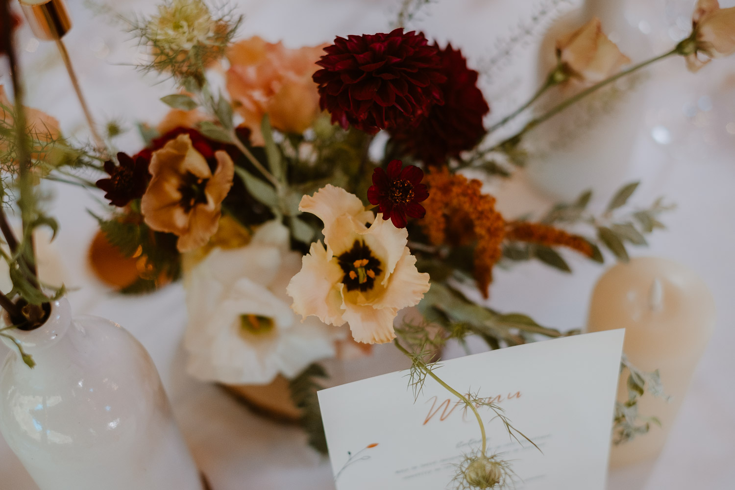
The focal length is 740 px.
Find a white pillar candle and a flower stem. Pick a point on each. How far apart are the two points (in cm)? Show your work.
White pillar candle: pixel (654, 336), depth ≈ 39.0 cm
Flower stem: pixel (576, 99), depth ≈ 40.1 cm
Difference in the image plane ≈ 13.3 cm
Depth difference = 40.1 - 39.0 = 1.1 cm
Distance = √(difference in the image plane² + depth difference²) = √(13.3² + 1.1²) = 13.3 cm
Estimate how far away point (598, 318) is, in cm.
41.4
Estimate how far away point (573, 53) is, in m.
0.395
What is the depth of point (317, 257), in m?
0.306
